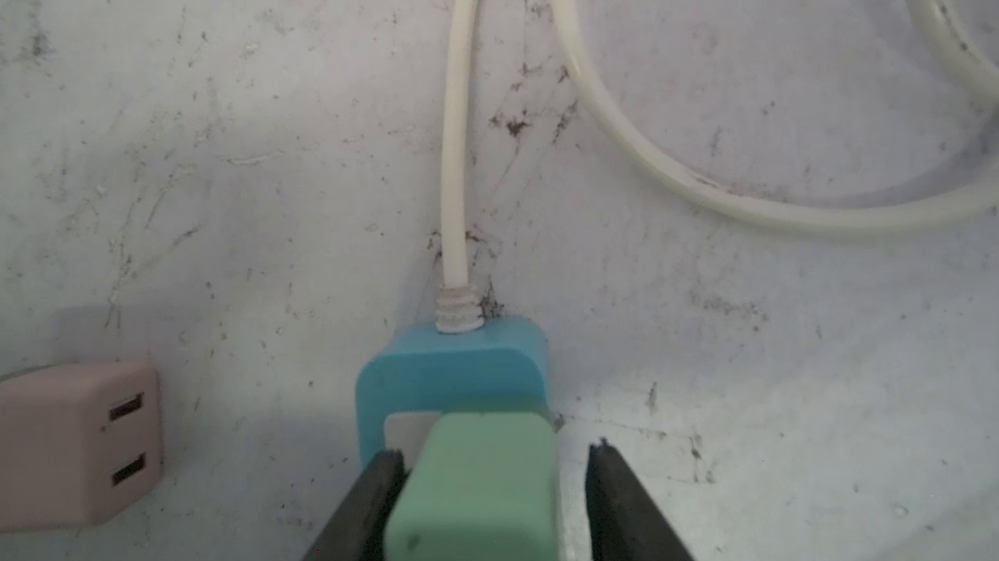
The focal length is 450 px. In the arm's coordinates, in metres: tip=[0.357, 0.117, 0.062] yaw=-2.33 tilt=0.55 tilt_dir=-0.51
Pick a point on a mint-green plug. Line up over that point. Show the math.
Mint-green plug: pixel (476, 493)
Where the gripper would land: (484, 472)
Gap right in the image ≈ 0.002 m
Gap up in the image ≈ 0.009 m (measured parallel to the ground, though from here the point appears below the landing spot)
Image right, in the arm's axes = (cos(yaw), sin(yaw)) = (cos(-2.33), sin(-2.33)) = (-0.688, -0.725)
Image up, in the arm's axes = (-sin(yaw), cos(yaw)) = (0.725, -0.688)
Move = gap right × image right + gap up × image up = 0.002 × (-0.688, -0.725) + 0.009 × (0.725, -0.688) = (0.005, -0.008) m
Goal = tip + move = (0.357, 0.117) + (0.005, -0.008) = (0.362, 0.109) m
Distance to move = √(0.005² + (-0.008)²) = 0.009 m
Lined up to begin with (within 0.02 m)? 0.009 < 0.02, so yes
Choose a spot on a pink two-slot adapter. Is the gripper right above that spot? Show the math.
Pink two-slot adapter: pixel (63, 445)
Where the gripper would land: (484, 472)
Gap right in the image ≈ -0.125 m
Gap up in the image ≈ -0.009 m (measured parallel to the ground, though from here the point appears above the landing spot)
Image right, in the arm's axes = (cos(yaw), sin(yaw)) = (cos(-2.33), sin(-2.33)) = (-0.688, -0.725)
Image up, in the arm's axes = (-sin(yaw), cos(yaw)) = (0.725, -0.688)
Move = gap right × image right + gap up × image up = -0.125 × (-0.688, -0.725) + (-0.009) × (0.725, -0.688) = (0.079, 0.097) m
Goal = tip + move = (0.357, 0.117) + (0.079, 0.097) = (0.436, 0.214) m
Distance to move = √(0.079² + 0.097²) = 0.125 m
Lined up (within 0.02 m)? 0.125 ≥ 0.02, so no
